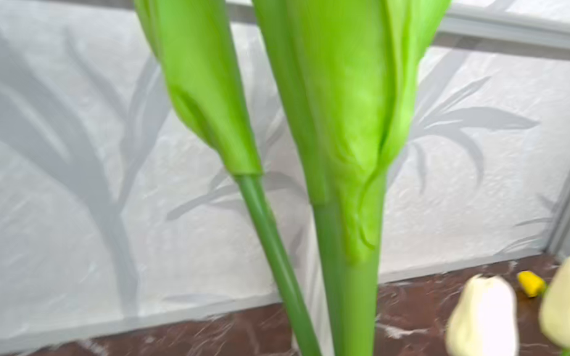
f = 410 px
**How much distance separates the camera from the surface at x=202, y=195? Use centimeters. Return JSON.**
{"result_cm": 56.9}

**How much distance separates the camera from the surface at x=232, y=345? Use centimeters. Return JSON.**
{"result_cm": 54.2}

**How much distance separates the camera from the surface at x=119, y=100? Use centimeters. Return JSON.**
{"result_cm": 50.0}

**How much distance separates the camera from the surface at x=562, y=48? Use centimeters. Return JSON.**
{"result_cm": 62.9}

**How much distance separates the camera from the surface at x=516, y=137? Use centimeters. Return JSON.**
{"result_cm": 68.0}

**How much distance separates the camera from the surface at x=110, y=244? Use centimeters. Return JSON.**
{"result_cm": 56.1}

